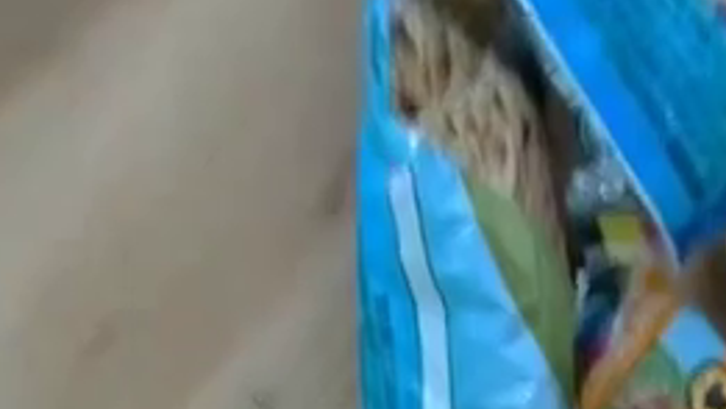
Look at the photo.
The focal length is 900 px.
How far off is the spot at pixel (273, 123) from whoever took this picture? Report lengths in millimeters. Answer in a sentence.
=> The distance from the camera to the spot at pixel (273, 123) is 148 mm.
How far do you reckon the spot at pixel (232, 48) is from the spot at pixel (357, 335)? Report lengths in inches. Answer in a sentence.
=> A straight line from the spot at pixel (232, 48) to the spot at pixel (357, 335) would be 2.0 in long.
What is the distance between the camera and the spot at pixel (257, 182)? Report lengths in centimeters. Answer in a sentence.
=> Measured from the camera, the spot at pixel (257, 182) is 14.8 cm away.
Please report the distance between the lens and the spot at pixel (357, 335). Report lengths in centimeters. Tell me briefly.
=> The depth of the spot at pixel (357, 335) is 15.0 cm.
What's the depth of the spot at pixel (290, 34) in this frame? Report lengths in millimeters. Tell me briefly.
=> The depth of the spot at pixel (290, 34) is 148 mm.
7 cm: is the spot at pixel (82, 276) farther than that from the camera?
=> Yes
